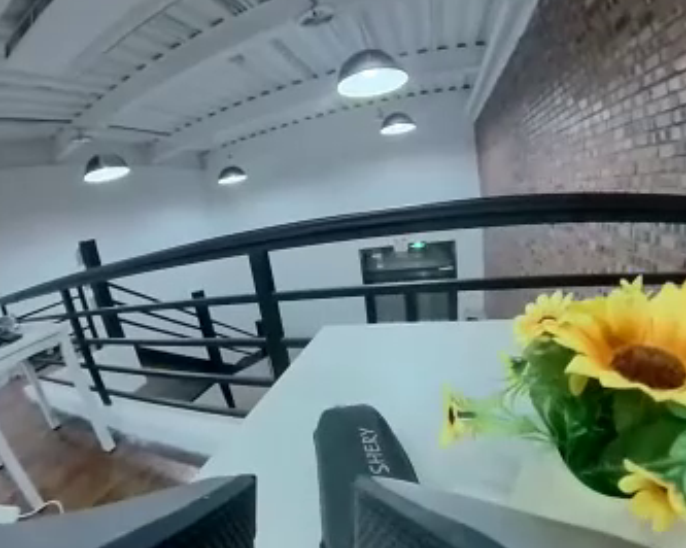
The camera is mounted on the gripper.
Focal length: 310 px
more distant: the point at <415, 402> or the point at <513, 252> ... point at <513, 252>
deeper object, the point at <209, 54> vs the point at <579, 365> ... point at <209, 54>
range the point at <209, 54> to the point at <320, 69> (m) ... 1.79
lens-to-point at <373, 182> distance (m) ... 5.85
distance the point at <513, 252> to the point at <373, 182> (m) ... 3.02
